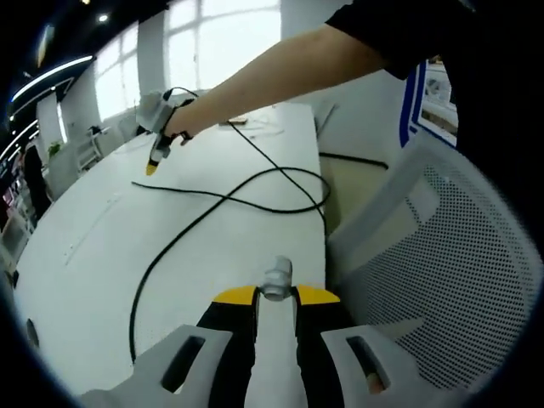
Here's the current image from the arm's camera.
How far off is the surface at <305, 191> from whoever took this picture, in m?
0.409 meters
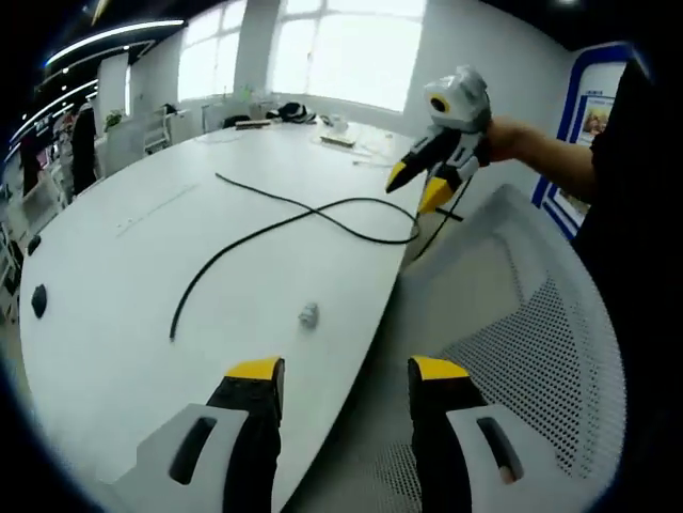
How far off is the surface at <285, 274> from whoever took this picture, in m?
0.342 meters
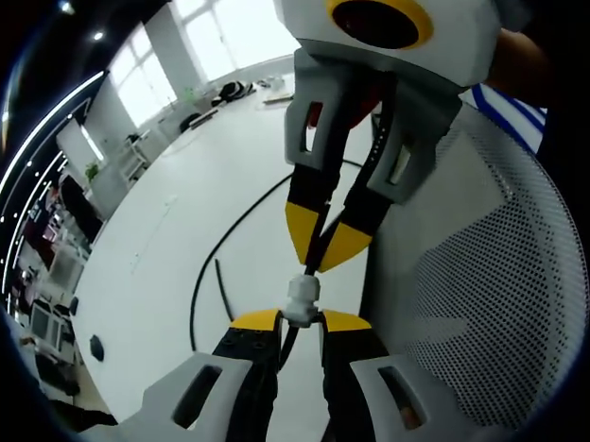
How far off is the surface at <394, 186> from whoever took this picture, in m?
0.083 meters
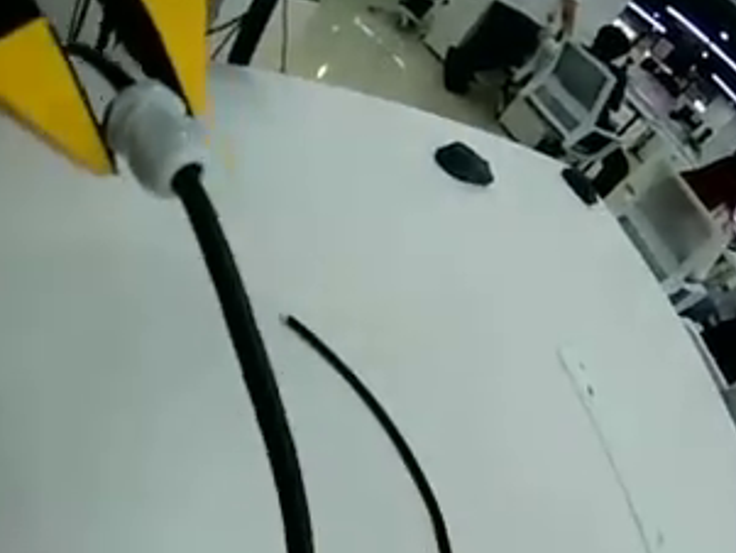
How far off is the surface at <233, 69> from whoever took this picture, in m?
0.601 meters
